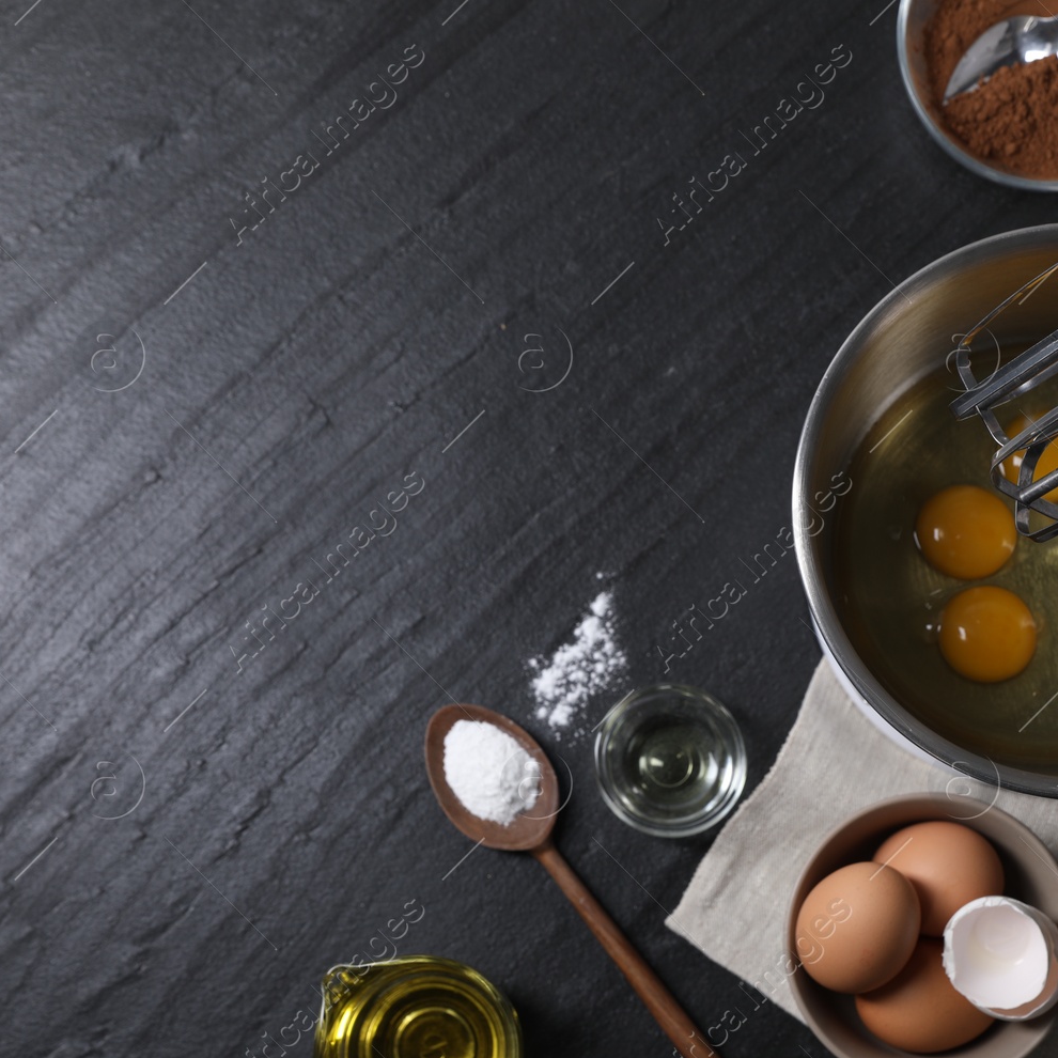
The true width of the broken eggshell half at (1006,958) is four centimetres.
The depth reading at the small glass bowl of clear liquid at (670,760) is sixty-two centimetres.
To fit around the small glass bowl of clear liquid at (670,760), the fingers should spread six centimetres.
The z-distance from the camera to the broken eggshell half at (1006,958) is fifty-five centimetres.
